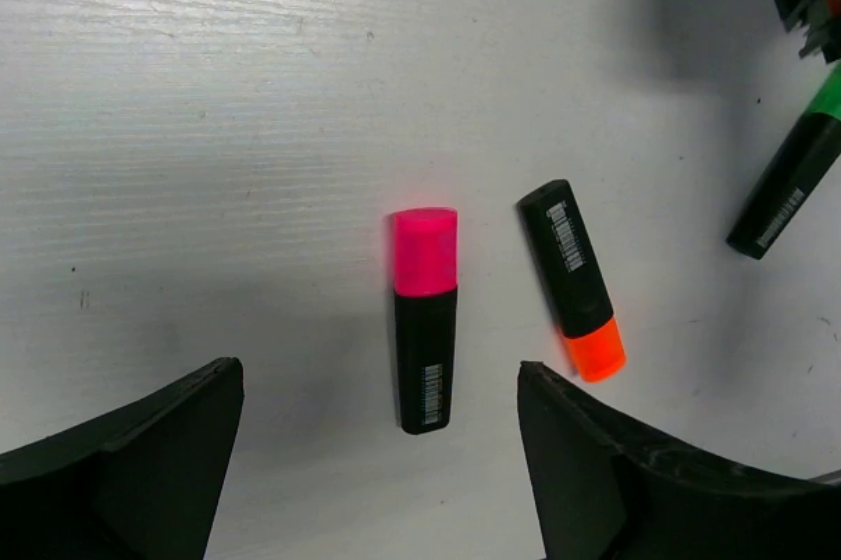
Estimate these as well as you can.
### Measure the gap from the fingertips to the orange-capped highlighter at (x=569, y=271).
Around 0.131 meters.

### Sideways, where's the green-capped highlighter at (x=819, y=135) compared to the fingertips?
0.212 meters right.

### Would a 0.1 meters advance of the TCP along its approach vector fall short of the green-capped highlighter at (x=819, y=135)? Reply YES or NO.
YES.

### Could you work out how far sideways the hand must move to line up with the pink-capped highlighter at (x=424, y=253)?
0.016 meters right.

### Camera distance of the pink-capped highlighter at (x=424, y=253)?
Around 0.215 meters.

